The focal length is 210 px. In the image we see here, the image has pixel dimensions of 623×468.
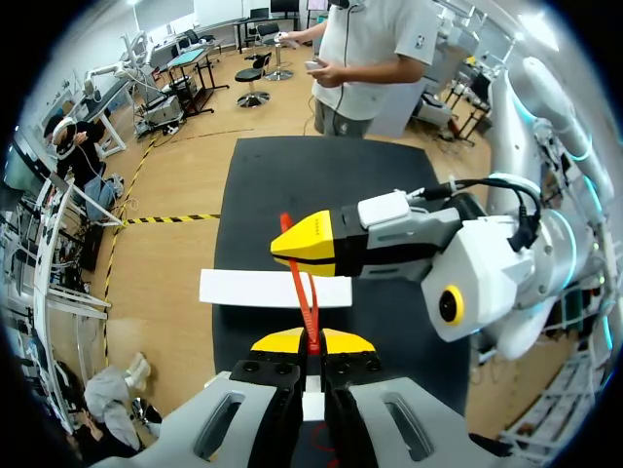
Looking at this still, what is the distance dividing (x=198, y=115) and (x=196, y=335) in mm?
2206

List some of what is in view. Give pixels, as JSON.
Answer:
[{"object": "tape", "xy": [303, 292]}]

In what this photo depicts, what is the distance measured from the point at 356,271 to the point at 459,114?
144.41 inches

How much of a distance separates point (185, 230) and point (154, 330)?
76.6 centimetres

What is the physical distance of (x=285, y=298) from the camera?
1.114 feet

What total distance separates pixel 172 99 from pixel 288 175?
2137 millimetres

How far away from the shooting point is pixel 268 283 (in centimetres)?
34.6

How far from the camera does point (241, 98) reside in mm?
1802

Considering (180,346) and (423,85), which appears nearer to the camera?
(180,346)

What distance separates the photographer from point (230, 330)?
0.407 meters

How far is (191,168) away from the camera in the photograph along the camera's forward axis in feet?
4.803

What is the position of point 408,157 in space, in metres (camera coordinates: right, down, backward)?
(0.324, -0.294, -0.634)

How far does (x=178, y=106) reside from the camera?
1.535 m

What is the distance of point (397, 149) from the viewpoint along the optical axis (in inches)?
25.26

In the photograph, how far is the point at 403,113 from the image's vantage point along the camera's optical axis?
1.446 metres

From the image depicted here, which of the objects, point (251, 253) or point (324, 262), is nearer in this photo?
point (324, 262)

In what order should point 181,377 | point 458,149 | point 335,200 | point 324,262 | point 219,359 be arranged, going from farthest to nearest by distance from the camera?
point 458,149
point 181,377
point 335,200
point 219,359
point 324,262

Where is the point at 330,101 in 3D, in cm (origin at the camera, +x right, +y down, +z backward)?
(5.6, -54.7, -67.8)
